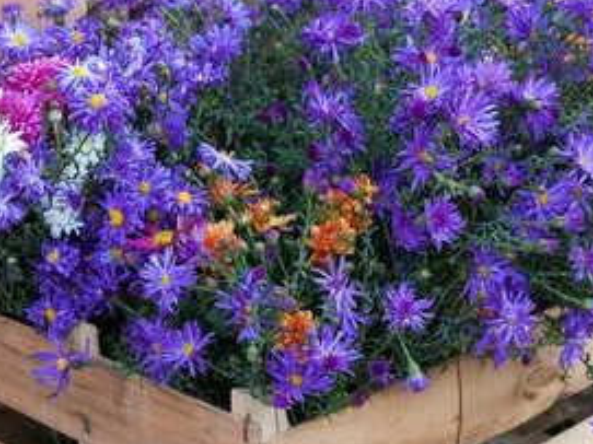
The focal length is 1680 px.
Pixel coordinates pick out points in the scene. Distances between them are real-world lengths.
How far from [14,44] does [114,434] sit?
0.59 meters

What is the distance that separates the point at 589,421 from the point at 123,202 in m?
0.91

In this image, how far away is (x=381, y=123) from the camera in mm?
2267

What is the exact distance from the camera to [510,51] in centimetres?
242

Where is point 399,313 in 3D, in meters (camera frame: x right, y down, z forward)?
(0.13, 0.11, 2.09)

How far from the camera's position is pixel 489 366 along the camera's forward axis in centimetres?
241

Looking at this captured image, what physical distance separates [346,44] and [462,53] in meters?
0.16

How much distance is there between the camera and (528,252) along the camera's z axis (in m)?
2.21

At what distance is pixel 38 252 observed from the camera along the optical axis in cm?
229

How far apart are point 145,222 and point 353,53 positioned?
41cm

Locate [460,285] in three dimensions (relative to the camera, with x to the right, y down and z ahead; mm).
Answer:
(218, 84, 2225)

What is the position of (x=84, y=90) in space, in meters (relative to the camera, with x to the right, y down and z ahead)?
(-0.27, -0.17, 2.19)

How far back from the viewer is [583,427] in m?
2.64

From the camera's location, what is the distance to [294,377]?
6.69ft

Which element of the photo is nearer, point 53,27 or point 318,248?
point 318,248

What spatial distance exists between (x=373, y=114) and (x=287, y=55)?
30cm

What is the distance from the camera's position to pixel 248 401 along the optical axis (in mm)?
2113

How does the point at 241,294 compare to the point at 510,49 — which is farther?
the point at 510,49

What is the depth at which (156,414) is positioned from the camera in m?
2.25

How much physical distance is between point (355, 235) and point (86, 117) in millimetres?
379
